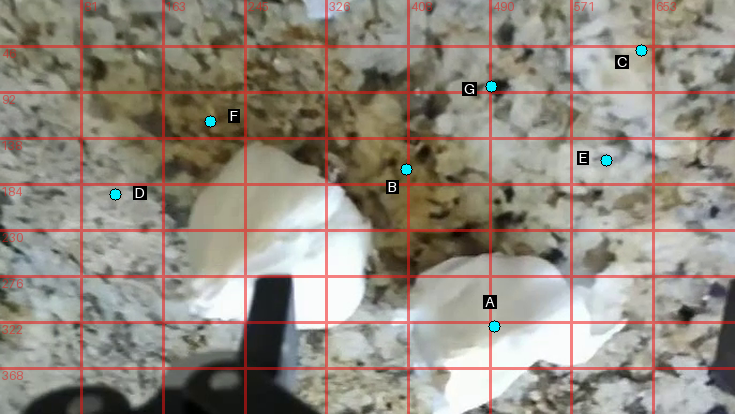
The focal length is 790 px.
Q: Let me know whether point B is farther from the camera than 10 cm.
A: Yep.
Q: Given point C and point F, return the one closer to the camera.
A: Point C is nearer.
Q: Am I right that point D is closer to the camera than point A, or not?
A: Nope.
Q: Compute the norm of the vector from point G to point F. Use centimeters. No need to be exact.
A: About 9 cm.
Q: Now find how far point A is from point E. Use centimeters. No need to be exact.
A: They're about 6 cm apart.
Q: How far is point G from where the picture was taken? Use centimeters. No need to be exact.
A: About 23 cm from the camera.
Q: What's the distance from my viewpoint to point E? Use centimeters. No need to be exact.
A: Point E sits about 23 cm away.
